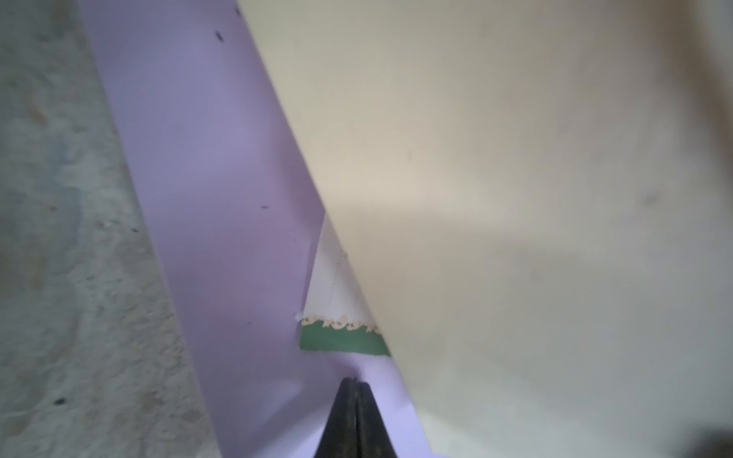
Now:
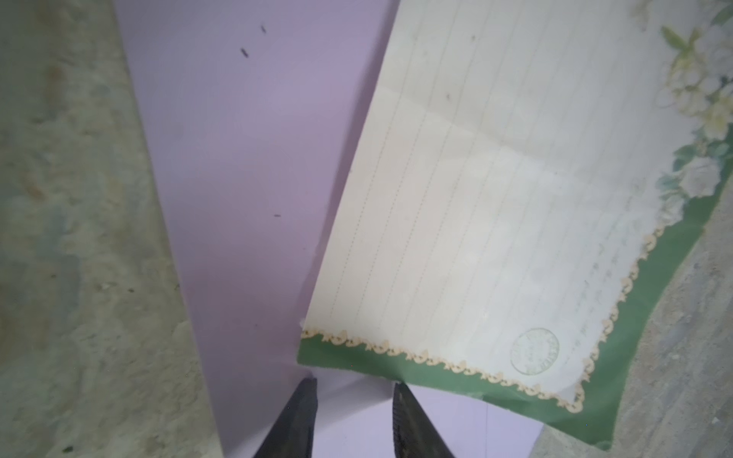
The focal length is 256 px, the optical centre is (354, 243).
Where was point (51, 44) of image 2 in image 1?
out of view
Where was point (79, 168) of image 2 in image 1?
[85, 93]
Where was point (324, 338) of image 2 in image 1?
moved
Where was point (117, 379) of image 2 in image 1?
[115, 327]
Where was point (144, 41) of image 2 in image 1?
out of view
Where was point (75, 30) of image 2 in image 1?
out of view
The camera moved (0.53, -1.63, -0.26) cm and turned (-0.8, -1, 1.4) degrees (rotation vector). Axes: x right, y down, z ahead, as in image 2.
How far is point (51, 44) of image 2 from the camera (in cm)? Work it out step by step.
Same point in image 1: out of view, so can't triangulate
Depth ≈ 6.3 cm
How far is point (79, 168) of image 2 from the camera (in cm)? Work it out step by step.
Same point in image 1: (85, 93)
Lens distortion: small, but non-square pixels can throw off triangulation
Depth ≈ 6.9 cm
